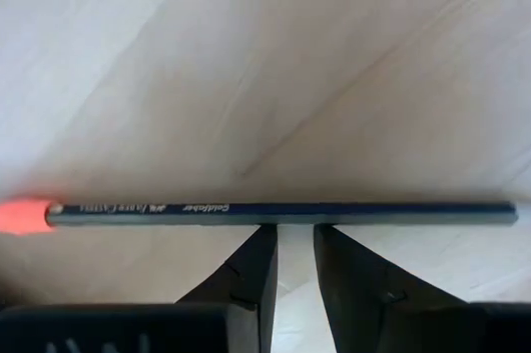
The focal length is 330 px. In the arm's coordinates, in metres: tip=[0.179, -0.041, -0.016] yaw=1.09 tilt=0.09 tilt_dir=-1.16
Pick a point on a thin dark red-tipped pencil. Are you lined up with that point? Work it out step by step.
Thin dark red-tipped pencil: pixel (282, 211)
Going straight down, the gripper lands at: (294, 237)
Gap right in the image ~ -0.005 m
Gap up in the image ~ 0.013 m
Image right, in the arm's axes = (cos(yaw), sin(yaw)) = (cos(1.09), sin(1.09)) = (0.462, 0.887)
Image up, in the arm's axes = (-sin(yaw), cos(yaw)) = (-0.887, 0.462)
Move = gap right * image right + gap up * image up = -0.005 * (0.462, 0.887) + 0.013 * (-0.887, 0.462) = (-0.014, 0.002) m
Goal = tip + move = (0.179, -0.041) + (-0.014, 0.002) = (0.165, -0.039) m
Length of the move = sqrt((-0.014)**2 + 0.002**2) = 0.014 m
Lined up (within 0.02 m)? 0.014 < 0.02, so yes
